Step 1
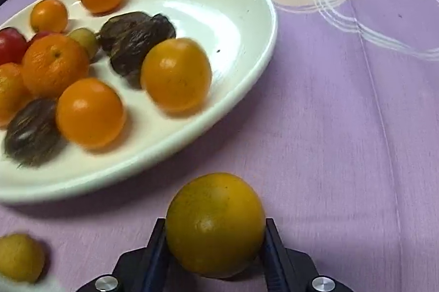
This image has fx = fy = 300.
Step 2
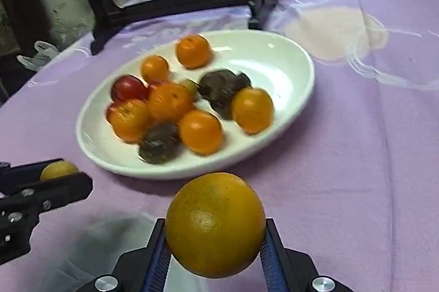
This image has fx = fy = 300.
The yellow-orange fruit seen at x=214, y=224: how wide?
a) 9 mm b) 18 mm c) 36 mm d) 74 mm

c

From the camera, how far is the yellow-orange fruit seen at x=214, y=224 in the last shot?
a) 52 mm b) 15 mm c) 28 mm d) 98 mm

d

